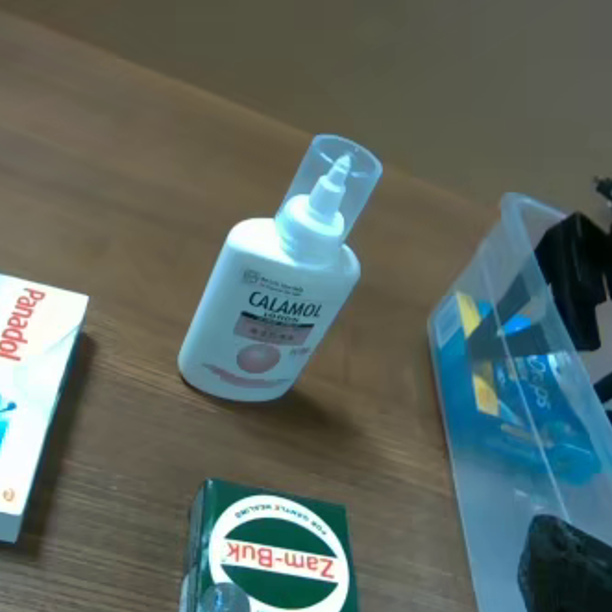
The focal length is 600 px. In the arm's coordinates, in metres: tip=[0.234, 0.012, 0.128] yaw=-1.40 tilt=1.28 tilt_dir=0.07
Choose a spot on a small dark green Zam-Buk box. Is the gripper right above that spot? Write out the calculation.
Small dark green Zam-Buk box: pixel (269, 590)
Where the gripper would land: below the picture
Offset right in the picture ~ 0.053 m
Offset up in the picture ~ 0.049 m
Picture right, in the arm's axes = (cos(yaw), sin(yaw)) = (cos(-1.40), sin(-1.40)) = (0.170, -0.985)
Picture up, in the arm's axes = (-sin(yaw), cos(yaw)) = (0.985, 0.170)
Move = offset right * picture right + offset up * picture up = 0.053 * (0.170, -0.985) + 0.049 * (0.985, 0.170) = (0.057, -0.044) m
Goal = tip + move = (0.234, 0.012) + (0.057, -0.044) = (0.291, -0.032) m
Length of the move = sqrt(0.057**2 + (-0.044)**2) = 0.072 m
Lined up (within 0.02 m)? 0.072 >= 0.02, so no
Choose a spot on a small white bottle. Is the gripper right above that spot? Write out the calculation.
Small white bottle: pixel (281, 283)
Where the gripper would land: below the picture
Offset right in the picture ~ 0.041 m
Offset up in the picture ~ 0.153 m
Picture right, in the arm's axes = (cos(yaw), sin(yaw)) = (cos(-1.40), sin(-1.40)) = (0.170, -0.985)
Picture up, in the arm's axes = (-sin(yaw), cos(yaw)) = (0.985, 0.170)
Move = offset right * picture right + offset up * picture up = 0.041 * (0.170, -0.985) + 0.153 * (0.985, 0.170) = (0.158, -0.014) m
Goal = tip + move = (0.234, 0.012) + (0.158, -0.014) = (0.392, -0.002) m
Length of the move = sqrt(0.158**2 + (-0.014)**2) = 0.159 m
Lined up (within 0.02 m)? 0.159 >= 0.02, so no
